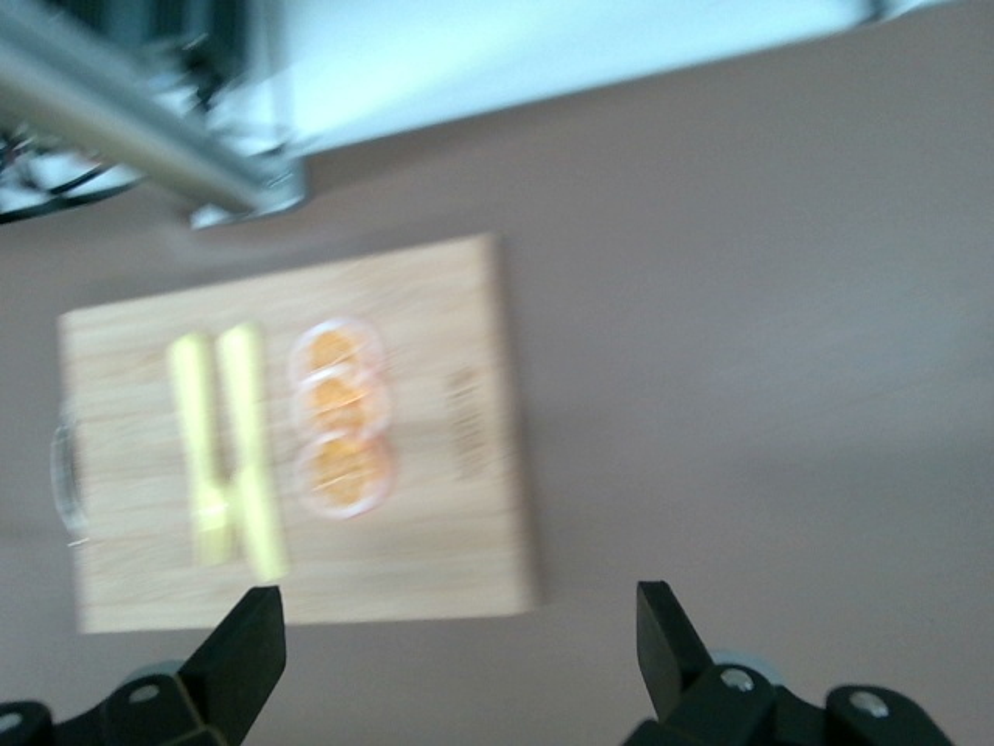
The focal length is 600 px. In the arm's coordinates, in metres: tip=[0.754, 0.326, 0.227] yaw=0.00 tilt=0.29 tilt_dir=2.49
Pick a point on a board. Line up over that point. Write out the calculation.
Board: pixel (443, 550)
Spot straight below the gripper: (561, 489)
Error right in the picture ≈ -0.075 m
Error up in the picture ≈ -0.039 m
Picture right, in the arm's axes = (cos(yaw), sin(yaw)) = (cos(0.00), sin(0.00)) = (1.000, 0.000)
Picture up, in the arm's axes = (-sin(yaw), cos(yaw)) = (0.000, 1.000)
Move = error right × picture right + error up × picture up = -0.075 × (1.000, 0.000) + (-0.039) × (0.000, 1.000) = (-0.075, -0.039) m
Target = tip + move = (0.754, 0.326) + (-0.075, -0.039) = (0.679, 0.287) m
Distance to move = √((-0.075)² + (-0.039)²) = 0.085 m
Already lined up (within 0.02 m)? 0.085 ≥ 0.02, so no
